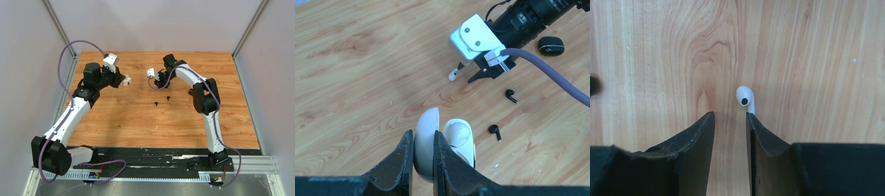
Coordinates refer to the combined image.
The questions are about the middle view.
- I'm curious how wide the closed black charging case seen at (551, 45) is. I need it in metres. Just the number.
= 0.054
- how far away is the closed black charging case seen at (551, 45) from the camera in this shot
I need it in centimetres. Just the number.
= 47.2
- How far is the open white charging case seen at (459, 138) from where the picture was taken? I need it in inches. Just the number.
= 5.9
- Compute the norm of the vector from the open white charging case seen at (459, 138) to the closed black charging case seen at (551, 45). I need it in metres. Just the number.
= 0.433
